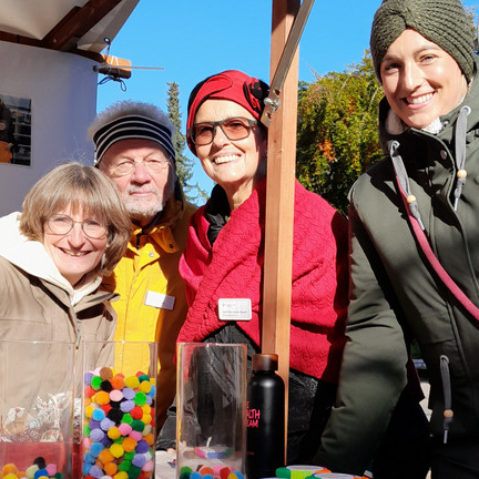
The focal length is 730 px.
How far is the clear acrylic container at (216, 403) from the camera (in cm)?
134.5
